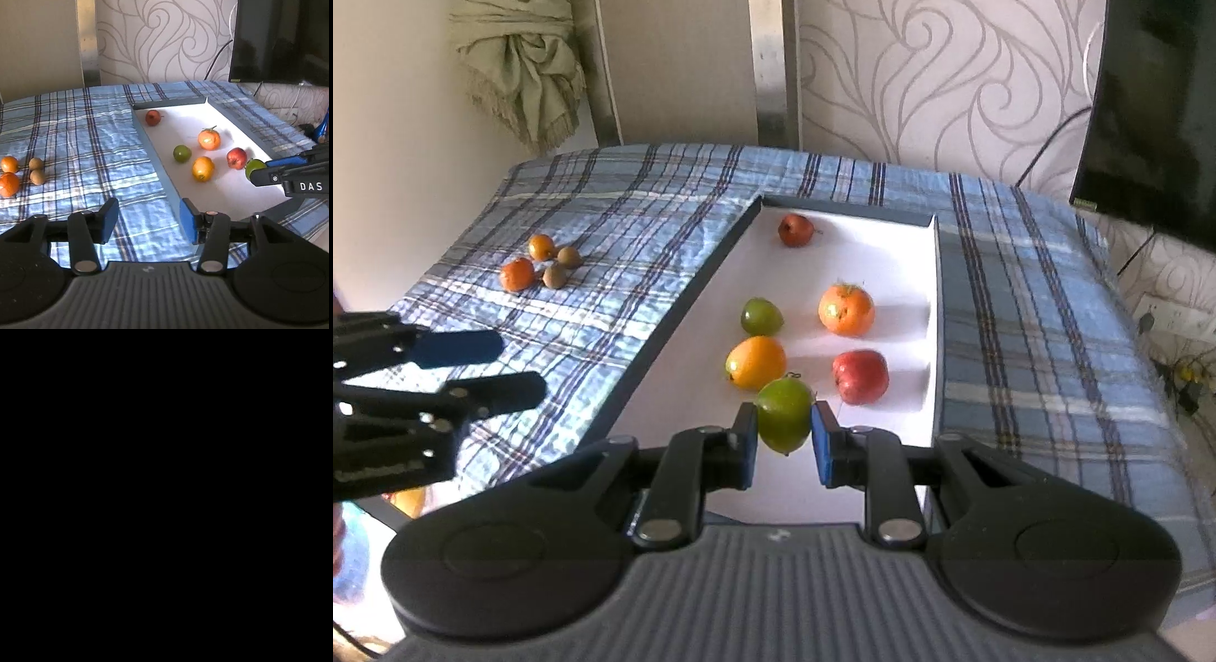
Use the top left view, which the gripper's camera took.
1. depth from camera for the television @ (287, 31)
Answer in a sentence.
The distance from the camera to the television @ (287, 31) is 63.8 cm.
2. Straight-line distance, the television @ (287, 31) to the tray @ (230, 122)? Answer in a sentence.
Going straight from the television @ (287, 31) to the tray @ (230, 122) covers 64.4 cm.
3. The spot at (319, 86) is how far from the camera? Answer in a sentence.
From the lens, the spot at (319, 86) is about 91.6 cm away.
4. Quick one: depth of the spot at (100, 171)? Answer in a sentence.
The z-distance from the camera to the spot at (100, 171) is 31.7 cm.
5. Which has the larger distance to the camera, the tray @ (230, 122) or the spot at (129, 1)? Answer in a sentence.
Measured from the camera, the farther of the tray @ (230, 122) and the spot at (129, 1) is the spot at (129, 1).
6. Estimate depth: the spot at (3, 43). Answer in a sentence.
The spot at (3, 43) sits 41.1 cm from the camera.
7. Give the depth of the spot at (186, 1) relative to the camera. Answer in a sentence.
The distance between the camera and the spot at (186, 1) comes out to 55.8 cm.
